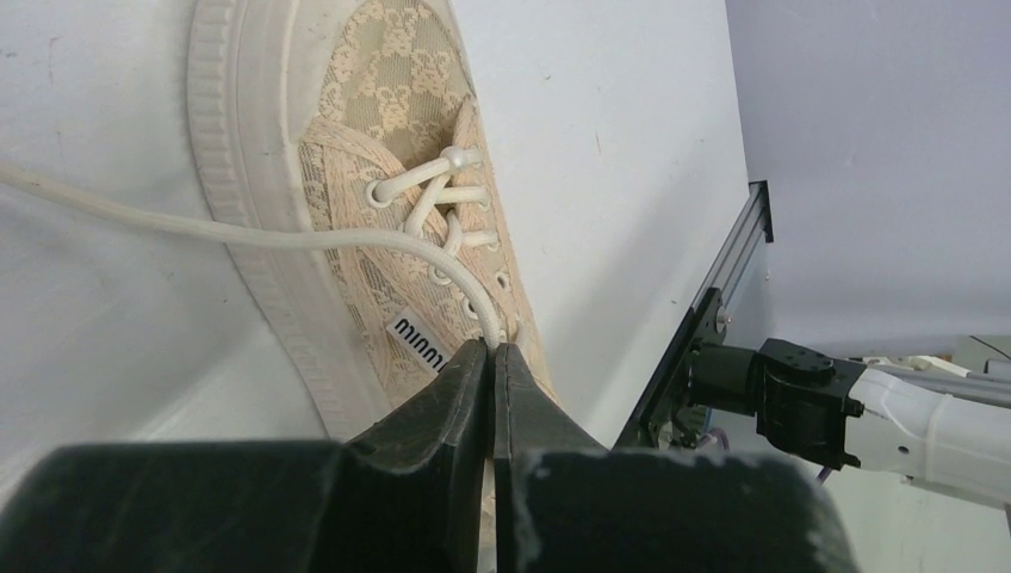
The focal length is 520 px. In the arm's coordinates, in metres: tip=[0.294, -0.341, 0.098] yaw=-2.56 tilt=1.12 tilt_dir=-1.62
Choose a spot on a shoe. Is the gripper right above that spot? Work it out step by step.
Shoe: at (335, 118)
Going straight down, the gripper lands at: (418, 337)
Offset right in the image ≈ -0.024 m
Offset up in the image ≈ 0.067 m
Image right, in the arm's axes = (cos(yaw), sin(yaw)) = (cos(-2.56), sin(-2.56)) = (-0.836, -0.549)
Image up, in the arm's axes = (-sin(yaw), cos(yaw)) = (0.549, -0.836)
Move = offset right * image right + offset up * image up = -0.024 * (-0.836, -0.549) + 0.067 * (0.549, -0.836) = (0.057, -0.043) m
Goal = tip + move = (0.294, -0.341) + (0.057, -0.043) = (0.351, -0.384) m
Length of the move = sqrt(0.057^2 + (-0.043)^2) = 0.071 m
Lined up (within 0.02 m)? 0.071 >= 0.02, so no
